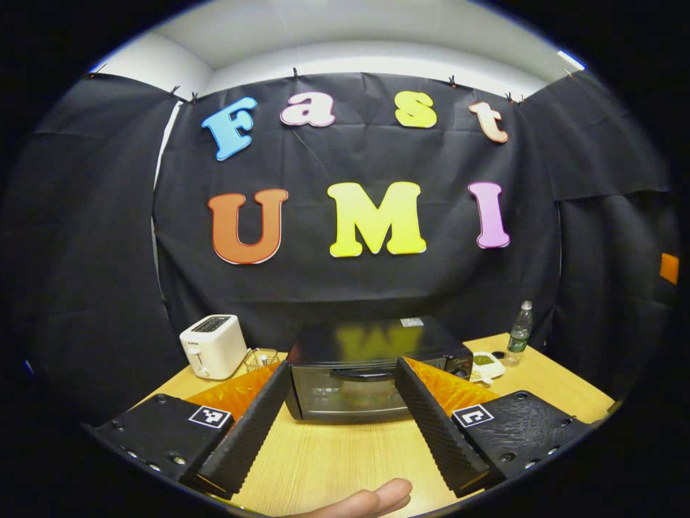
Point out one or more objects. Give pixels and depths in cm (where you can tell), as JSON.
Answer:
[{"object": "handle", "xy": [359, 373], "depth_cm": 30.0}, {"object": "food tray", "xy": [485, 362], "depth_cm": 45.7}, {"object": "water bottle", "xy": [520, 327]}, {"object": "white toaster", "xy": [213, 345], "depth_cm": 45.3}, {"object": "small wire basket", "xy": [257, 357]}, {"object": "wooden table", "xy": [334, 460]}]

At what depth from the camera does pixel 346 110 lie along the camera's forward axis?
2.275 ft

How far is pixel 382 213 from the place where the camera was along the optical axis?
0.72 m

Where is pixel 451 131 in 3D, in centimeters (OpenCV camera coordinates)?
(42.4, -58.1, 70.9)

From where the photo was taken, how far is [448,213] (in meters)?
0.73

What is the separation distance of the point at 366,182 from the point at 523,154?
778 mm

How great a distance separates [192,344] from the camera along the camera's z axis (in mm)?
440

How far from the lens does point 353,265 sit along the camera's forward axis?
0.73m

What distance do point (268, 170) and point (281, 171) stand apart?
47 millimetres

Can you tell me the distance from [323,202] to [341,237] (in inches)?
5.57

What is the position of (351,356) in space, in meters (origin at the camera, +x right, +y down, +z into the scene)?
(0.011, 0.180, 0.344)

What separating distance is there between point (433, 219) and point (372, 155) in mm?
326

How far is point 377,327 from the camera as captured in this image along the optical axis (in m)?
0.47

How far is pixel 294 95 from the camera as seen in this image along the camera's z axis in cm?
68.5

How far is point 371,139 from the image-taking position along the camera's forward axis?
0.71 metres
